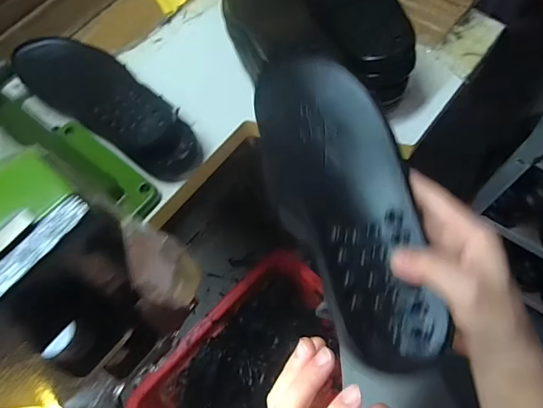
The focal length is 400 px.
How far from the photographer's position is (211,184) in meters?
1.250

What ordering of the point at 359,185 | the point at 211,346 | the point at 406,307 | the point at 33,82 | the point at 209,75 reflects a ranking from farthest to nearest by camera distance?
the point at 211,346
the point at 209,75
the point at 33,82
the point at 359,185
the point at 406,307

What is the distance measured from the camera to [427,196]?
0.995ft

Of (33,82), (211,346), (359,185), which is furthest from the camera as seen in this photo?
(211,346)

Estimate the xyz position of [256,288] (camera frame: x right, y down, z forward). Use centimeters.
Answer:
(-4.3, 24.0, 113.9)

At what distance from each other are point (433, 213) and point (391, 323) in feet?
0.284

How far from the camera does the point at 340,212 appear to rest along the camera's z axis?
31.3 centimetres

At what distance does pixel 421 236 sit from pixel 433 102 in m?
0.323

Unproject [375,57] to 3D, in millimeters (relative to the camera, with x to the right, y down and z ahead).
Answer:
(123, -173, 477)

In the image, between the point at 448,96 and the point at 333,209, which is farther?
the point at 448,96

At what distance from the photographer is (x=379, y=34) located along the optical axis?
0.484m

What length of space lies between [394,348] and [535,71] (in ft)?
5.231

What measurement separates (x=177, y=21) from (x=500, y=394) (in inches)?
25.36

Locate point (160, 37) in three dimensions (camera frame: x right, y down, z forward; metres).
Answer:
(-0.177, -0.265, 0.642)

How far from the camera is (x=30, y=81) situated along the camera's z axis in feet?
1.856

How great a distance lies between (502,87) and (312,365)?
5.351 feet

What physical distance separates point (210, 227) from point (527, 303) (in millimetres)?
908

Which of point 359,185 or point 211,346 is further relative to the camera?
point 211,346

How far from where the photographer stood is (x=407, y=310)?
286 mm

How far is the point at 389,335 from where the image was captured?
0.921 feet

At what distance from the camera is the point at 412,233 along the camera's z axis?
0.298 m

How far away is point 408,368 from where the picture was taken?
269 mm

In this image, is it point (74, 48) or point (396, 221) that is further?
point (74, 48)
